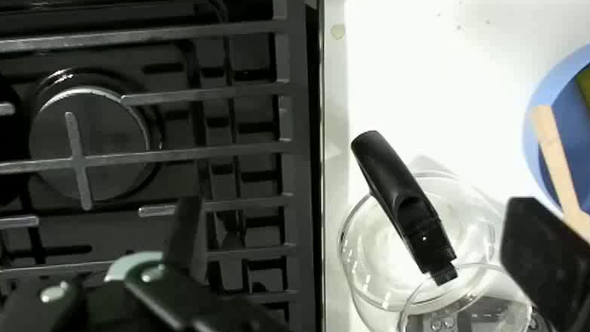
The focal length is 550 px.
If you kept only the pixel columns with index above width / 2, would the plastic handle still be visible?
Answer:
yes
Of two statements, 'the plastic handle is left of the centre' and 'the plastic handle is right of the centre', which is false, the second or the first?
Answer:
the first
